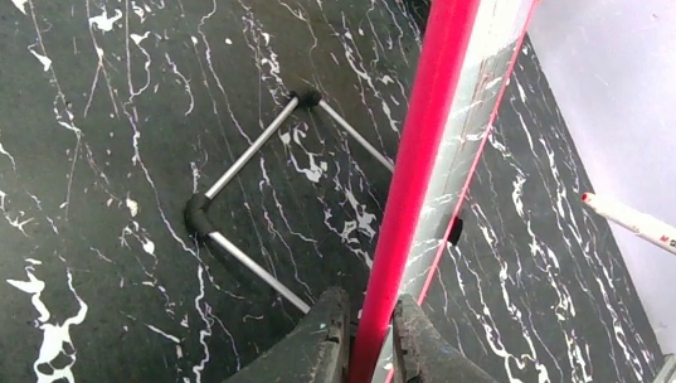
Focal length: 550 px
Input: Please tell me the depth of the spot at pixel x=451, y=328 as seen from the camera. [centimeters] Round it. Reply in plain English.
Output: Looking through the camera, the spot at pixel x=451, y=328 is about 42 cm away.
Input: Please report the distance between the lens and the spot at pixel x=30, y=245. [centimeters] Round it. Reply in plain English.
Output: The depth of the spot at pixel x=30, y=245 is 24 cm.
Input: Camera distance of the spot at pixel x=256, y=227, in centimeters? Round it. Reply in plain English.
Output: From where the picture was taken, the spot at pixel x=256, y=227 is about 33 cm away.
